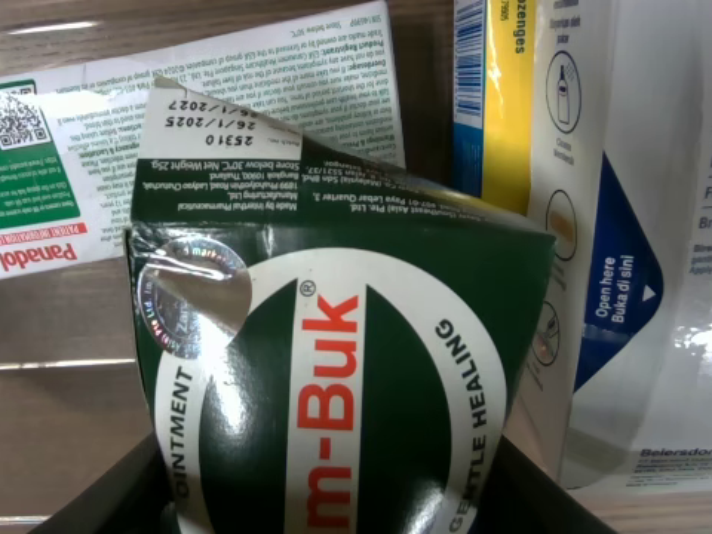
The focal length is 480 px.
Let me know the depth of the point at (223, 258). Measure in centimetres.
6.4 cm.
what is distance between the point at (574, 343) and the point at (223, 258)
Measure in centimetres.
6.5 cm.
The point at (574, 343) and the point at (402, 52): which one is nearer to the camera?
The point at (574, 343).
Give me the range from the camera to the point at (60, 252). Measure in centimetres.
12.8 cm.
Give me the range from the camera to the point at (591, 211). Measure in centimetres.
8.2 cm.
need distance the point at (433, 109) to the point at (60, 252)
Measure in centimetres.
11.5 cm.
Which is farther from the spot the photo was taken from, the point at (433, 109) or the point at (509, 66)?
The point at (433, 109).
